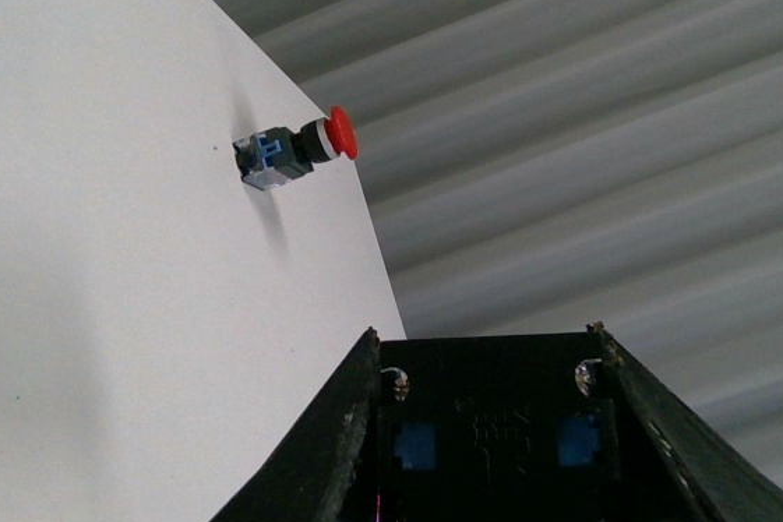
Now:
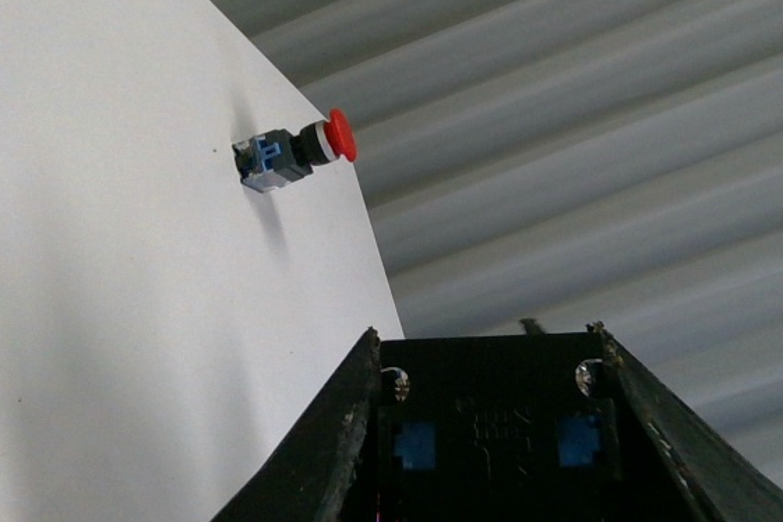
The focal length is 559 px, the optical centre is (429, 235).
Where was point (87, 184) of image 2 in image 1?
[86, 182]
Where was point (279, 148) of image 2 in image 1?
[280, 146]
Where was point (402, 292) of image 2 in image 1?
[403, 291]
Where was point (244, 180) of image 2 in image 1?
[245, 178]
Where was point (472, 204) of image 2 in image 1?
[473, 203]
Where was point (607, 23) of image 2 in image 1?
[609, 21]
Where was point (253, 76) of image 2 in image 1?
[253, 73]
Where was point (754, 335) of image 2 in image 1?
[755, 335]
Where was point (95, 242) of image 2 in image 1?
[94, 240]
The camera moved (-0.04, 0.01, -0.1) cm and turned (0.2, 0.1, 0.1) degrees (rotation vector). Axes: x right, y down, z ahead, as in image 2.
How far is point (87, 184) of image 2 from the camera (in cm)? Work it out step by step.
Match in image 1: (86, 182)
Lens distortion: small
With the camera's turn undone = (86, 182) rotated by (-0.2, -0.1, -0.1) degrees = (85, 185)
Shift in x = 85 − 87 = -2 px, too small to triangulate
Estimated depth ≈ 23.3 cm
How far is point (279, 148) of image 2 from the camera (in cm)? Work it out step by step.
Match in image 1: (280, 146)
Lens distortion: small
With the camera's turn undone = (280, 146) rotated by (-0.2, -0.1, -0.1) degrees = (279, 148)
Shift in x = 279 − 279 = 0 px, too small to triangulate
Estimated depth ≈ 35.1 cm
